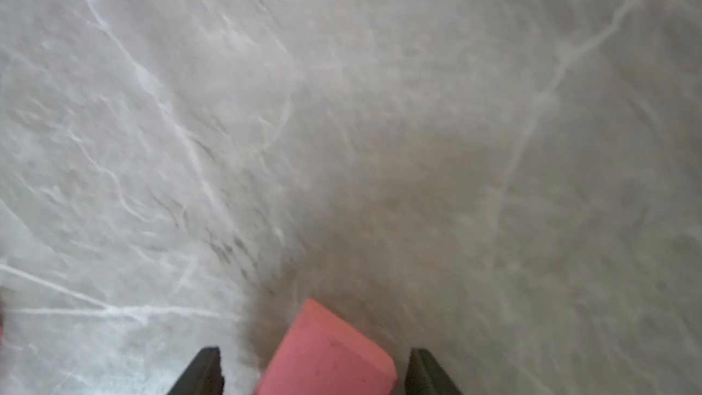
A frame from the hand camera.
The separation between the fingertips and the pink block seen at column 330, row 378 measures 0.6 cm.
